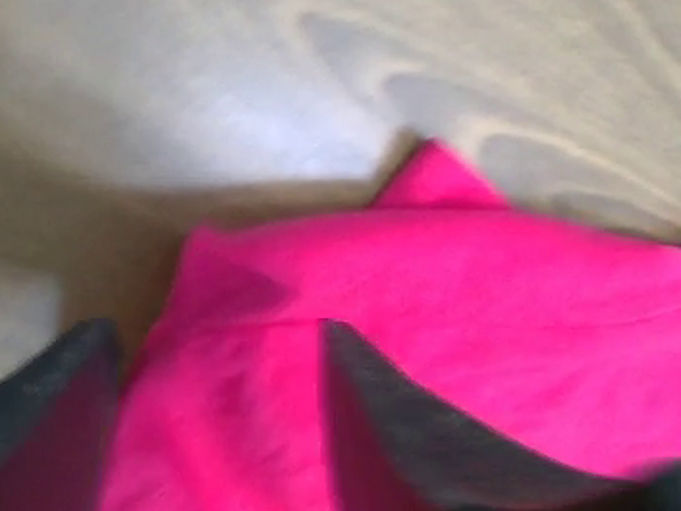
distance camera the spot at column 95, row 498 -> approx. 12.6 cm
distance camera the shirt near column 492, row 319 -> approx. 20.8 cm
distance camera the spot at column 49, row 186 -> approx. 15.3 cm
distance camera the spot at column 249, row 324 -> approx. 17.3 cm
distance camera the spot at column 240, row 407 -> approx. 17.8 cm
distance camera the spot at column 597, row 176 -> approx. 23.0 cm
